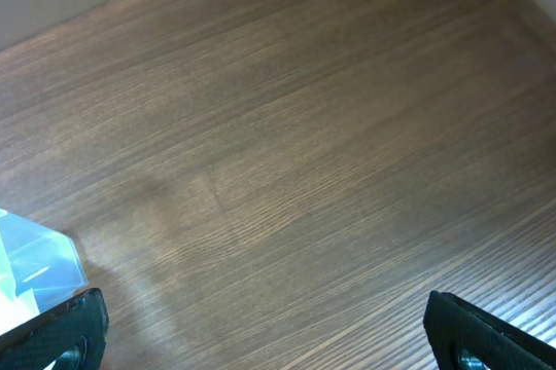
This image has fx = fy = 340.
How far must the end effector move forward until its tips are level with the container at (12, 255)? Approximately 5 inches.
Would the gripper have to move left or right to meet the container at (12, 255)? It's left for the container at (12, 255).
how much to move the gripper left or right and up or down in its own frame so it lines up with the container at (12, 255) The gripper should go 8 inches left and 3 inches down.
